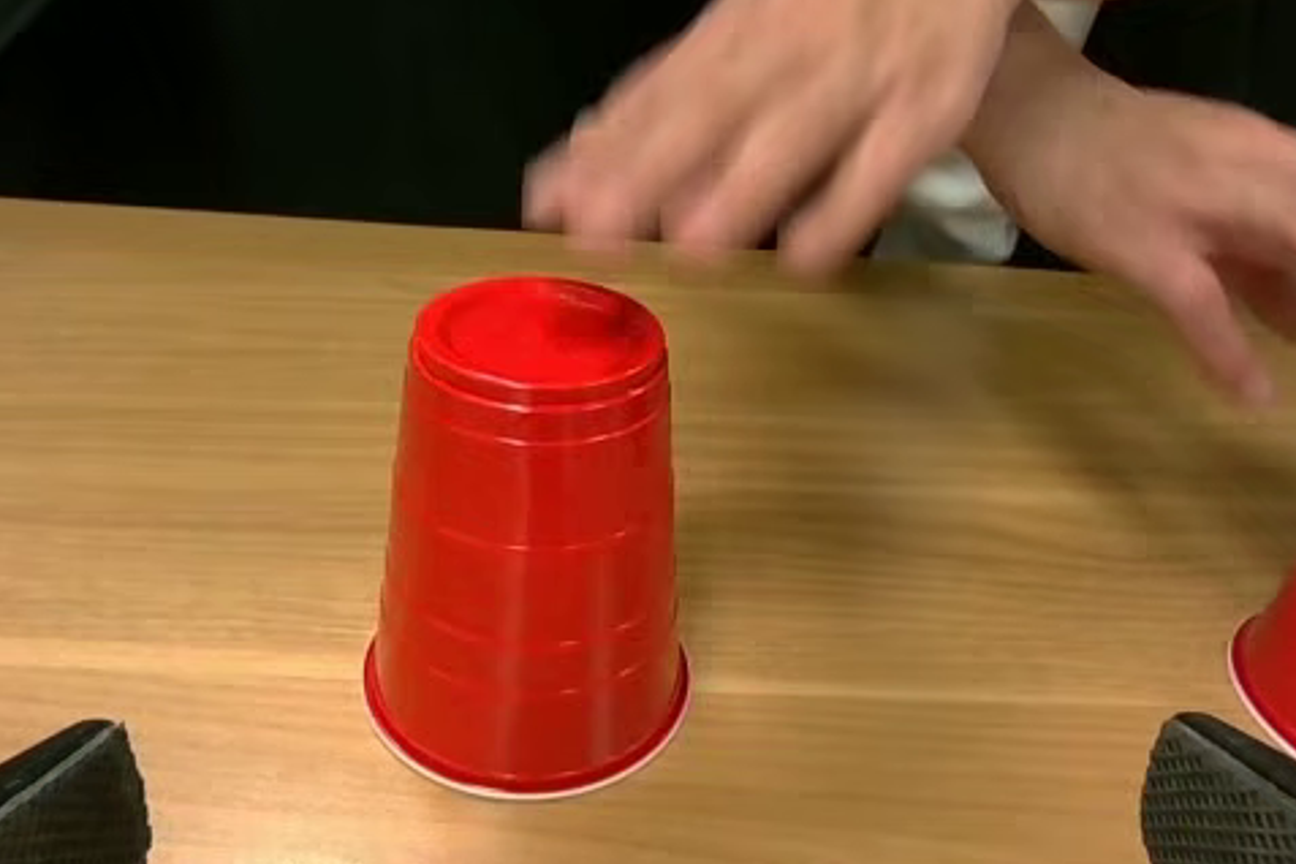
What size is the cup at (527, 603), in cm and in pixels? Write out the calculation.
True size ≈ 13.4 cm
Edge pixels: (527, 278), (527, 794)
Apparent size = 794 − 278 = 516 px
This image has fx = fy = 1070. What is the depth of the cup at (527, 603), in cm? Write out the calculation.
Depth = focal length × true size / apparent size = 1070 × 13.4 / 516 = 27.8 cm
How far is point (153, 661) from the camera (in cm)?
30.5
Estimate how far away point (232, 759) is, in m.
0.278
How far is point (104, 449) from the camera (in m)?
0.393
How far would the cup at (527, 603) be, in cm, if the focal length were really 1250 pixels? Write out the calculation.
Depth = focal length × true size / apparent size = 1250 × 13.4 / 516 = 32.5 cm
